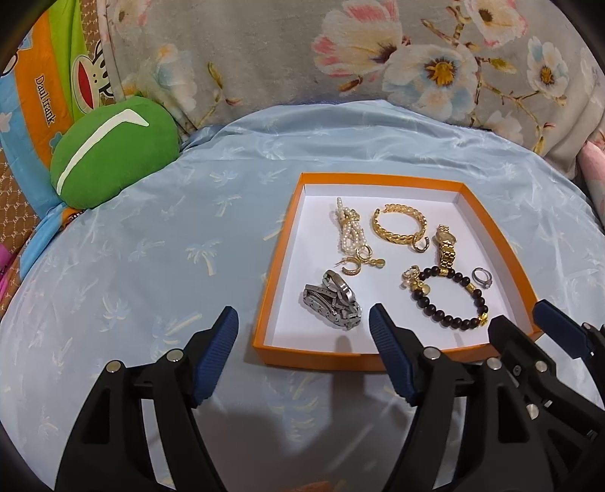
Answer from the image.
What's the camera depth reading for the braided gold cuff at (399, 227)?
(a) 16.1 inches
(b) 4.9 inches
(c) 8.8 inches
c
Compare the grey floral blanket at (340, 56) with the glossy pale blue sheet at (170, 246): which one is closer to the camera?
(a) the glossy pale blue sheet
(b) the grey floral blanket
a
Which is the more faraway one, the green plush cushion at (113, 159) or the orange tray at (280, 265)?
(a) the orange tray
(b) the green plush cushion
b
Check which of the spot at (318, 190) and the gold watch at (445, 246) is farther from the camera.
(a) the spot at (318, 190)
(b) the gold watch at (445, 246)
a
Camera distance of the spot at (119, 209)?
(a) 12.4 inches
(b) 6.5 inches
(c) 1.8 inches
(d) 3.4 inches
a
